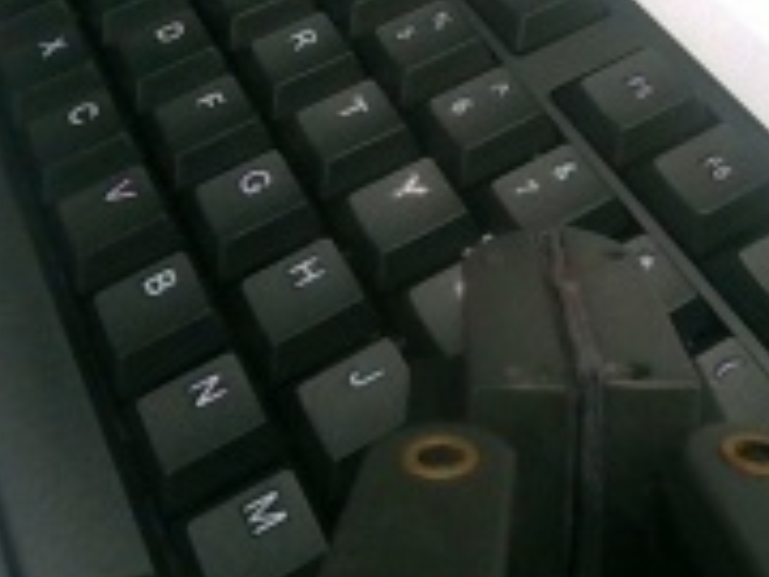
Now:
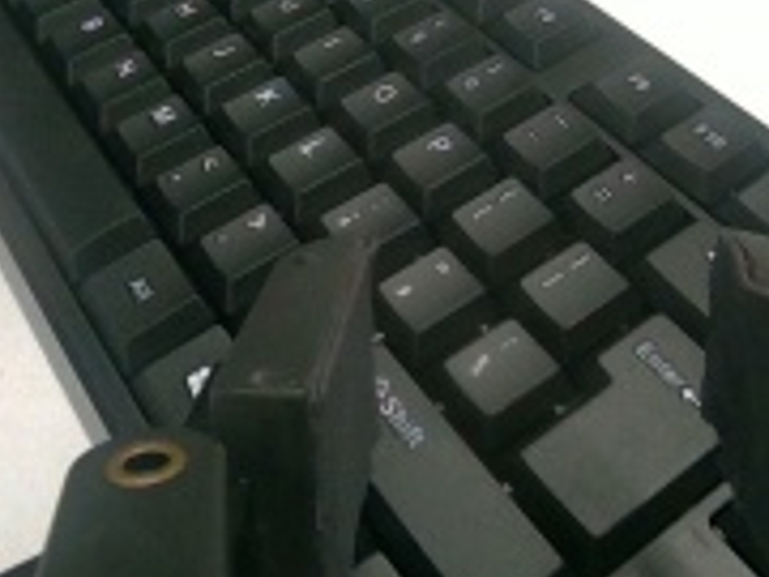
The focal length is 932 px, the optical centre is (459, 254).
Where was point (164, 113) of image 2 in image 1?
[259, 509]
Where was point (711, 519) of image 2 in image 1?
out of view
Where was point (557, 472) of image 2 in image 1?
out of view
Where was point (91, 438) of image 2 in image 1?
out of view
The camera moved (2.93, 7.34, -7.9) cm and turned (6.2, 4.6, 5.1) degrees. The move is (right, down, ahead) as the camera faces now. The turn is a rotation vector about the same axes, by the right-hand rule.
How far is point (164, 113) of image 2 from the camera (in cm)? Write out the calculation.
Same point in image 1: (259, 509)
Lens distortion: small
Without the rotation = (259, 509) rotated by (-6.2, -4.6, -5.1) degrees = (200, 649)
Shift in y = 649 - 113 = 536 px
Pixels from centre = 649 - 254 = 395 px
Depth = (focal length * move down - pixels from centre * move ahead) / shift = (932 * 7.34 - 395 * (-7.9)) / 536 = (6840.88 - (-3120.5)) / 536 = 9961.38 / 536 = 18.6 cm
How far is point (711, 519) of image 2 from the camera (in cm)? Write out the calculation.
Same point in image 1: out of view, so can't triangulate
Depth: about 13.1 cm
